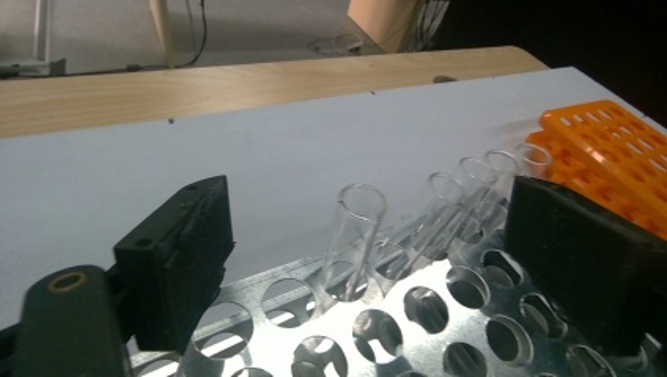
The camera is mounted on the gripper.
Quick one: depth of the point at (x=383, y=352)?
11.6cm
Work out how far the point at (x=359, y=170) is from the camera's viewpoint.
28.2cm
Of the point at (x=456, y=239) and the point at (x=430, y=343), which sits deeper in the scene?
the point at (x=456, y=239)
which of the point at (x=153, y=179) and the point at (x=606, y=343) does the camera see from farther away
the point at (x=153, y=179)
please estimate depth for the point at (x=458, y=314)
13.1cm
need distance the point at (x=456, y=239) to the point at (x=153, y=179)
19.6cm
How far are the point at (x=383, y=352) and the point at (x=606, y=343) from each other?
6.4cm
